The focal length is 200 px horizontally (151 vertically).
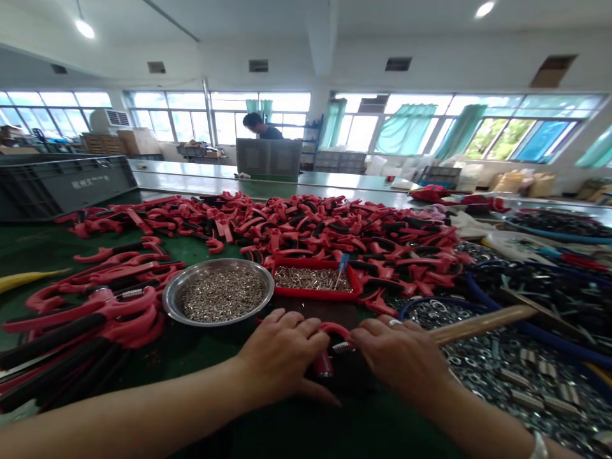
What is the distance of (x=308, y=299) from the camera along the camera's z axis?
0.369 metres

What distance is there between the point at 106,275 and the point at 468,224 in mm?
1118

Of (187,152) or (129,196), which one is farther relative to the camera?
(187,152)

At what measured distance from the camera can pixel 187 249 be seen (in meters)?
0.510

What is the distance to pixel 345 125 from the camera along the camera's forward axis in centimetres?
538.9

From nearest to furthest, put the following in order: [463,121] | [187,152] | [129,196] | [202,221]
1. [202,221]
2. [129,196]
3. [463,121]
4. [187,152]

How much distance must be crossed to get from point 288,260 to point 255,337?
0.842ft

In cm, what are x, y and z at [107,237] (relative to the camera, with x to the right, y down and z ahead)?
(-59.7, 3.1, 52.4)

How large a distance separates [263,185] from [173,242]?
1096mm

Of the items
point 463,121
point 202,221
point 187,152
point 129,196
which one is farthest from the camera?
point 187,152

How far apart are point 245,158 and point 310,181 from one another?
406.7 centimetres

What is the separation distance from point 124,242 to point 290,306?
526 mm

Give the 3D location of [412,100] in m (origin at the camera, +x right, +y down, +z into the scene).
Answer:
(2.332, -3.791, 4.789)

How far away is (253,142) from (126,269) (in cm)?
181.0

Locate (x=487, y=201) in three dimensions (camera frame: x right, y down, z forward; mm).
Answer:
(917, -185, 1140)

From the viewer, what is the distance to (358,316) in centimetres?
37.0

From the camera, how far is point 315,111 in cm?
475.0

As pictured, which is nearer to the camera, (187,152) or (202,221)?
(202,221)

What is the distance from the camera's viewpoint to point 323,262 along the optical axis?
47.7cm

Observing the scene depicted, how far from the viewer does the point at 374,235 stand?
66.0 cm

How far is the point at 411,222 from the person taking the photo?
68.3cm

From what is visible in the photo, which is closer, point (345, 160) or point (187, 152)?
point (345, 160)

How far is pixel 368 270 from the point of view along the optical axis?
49.0 cm
